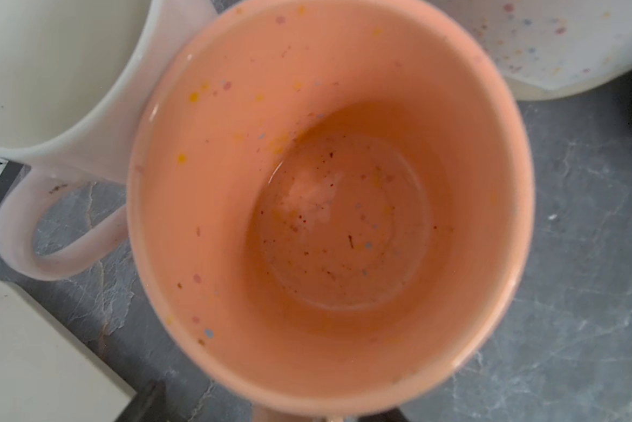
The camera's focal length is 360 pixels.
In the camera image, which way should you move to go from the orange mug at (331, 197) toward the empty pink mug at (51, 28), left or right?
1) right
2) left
2

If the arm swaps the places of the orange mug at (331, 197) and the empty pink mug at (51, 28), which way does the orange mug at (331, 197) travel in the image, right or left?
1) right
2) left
2

